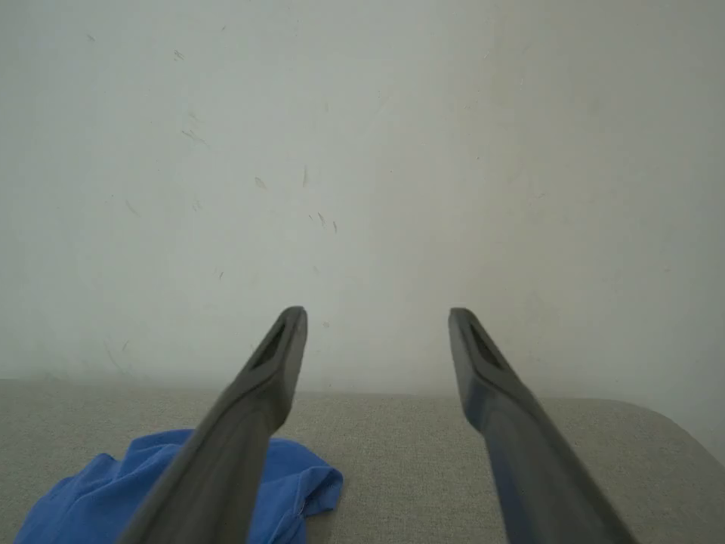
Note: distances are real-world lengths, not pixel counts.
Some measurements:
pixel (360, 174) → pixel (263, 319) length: 10.4 inches
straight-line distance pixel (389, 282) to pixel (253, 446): 17.7 inches
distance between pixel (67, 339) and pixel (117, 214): 10.5 inches
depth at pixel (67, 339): 25.5 inches
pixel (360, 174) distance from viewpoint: 18.8 inches
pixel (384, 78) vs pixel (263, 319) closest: Pixel (384, 78)
